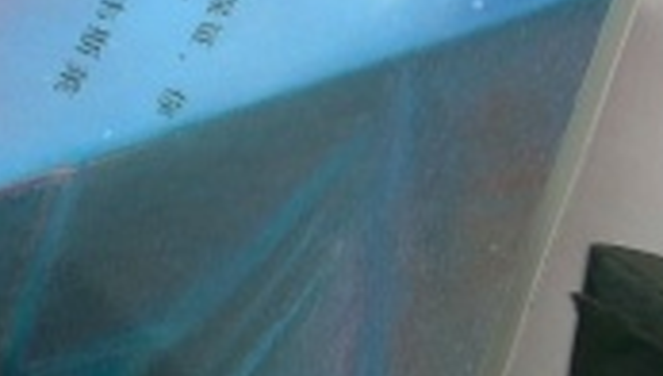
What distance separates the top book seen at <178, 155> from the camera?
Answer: That's 9.4 centimeters.
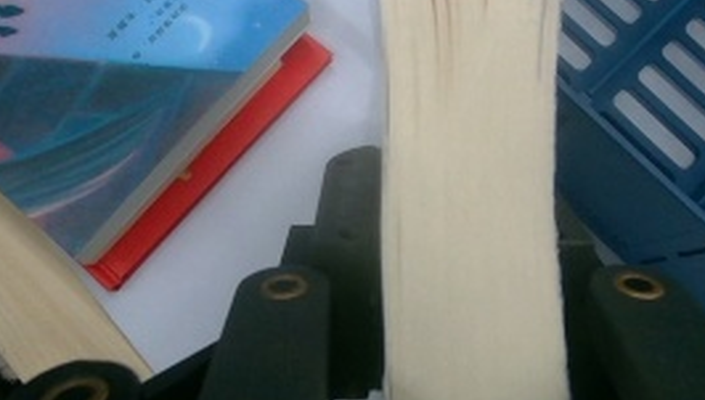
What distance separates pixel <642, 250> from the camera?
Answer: That's 29.0 centimeters.
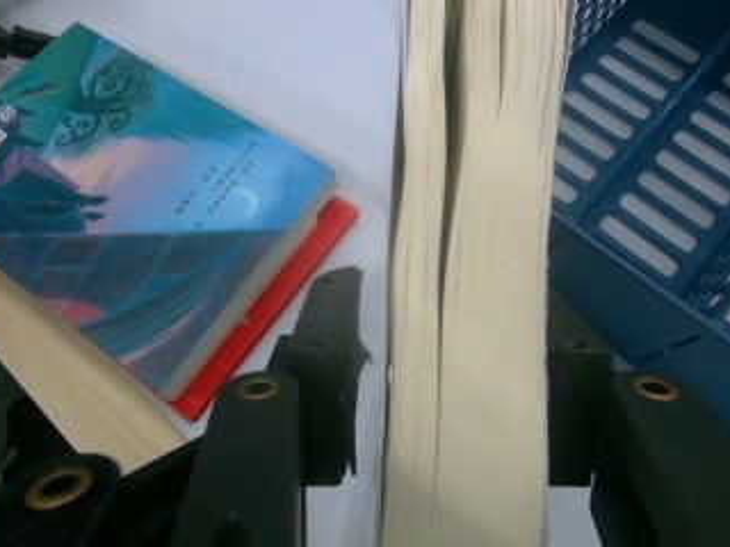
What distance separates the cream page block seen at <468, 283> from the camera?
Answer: That's 7.3 centimeters.
